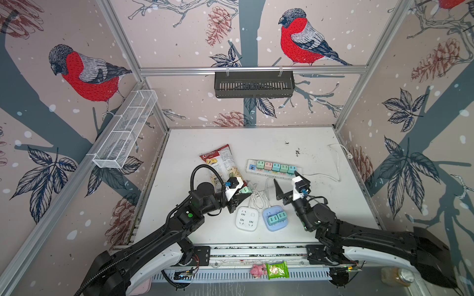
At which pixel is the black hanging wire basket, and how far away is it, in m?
(228, 84), 0.956 m
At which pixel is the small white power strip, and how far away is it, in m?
(266, 143), 1.133 m
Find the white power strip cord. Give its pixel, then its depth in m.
(350, 156), 1.104 m
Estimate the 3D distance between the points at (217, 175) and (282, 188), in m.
0.472
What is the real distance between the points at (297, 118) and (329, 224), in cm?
81.4
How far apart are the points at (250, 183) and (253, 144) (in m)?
0.279
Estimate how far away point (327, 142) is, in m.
1.156
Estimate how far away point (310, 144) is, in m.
1.134
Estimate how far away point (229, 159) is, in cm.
99.5
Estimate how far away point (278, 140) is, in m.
1.160
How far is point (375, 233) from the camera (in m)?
0.519
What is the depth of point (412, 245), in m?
0.457
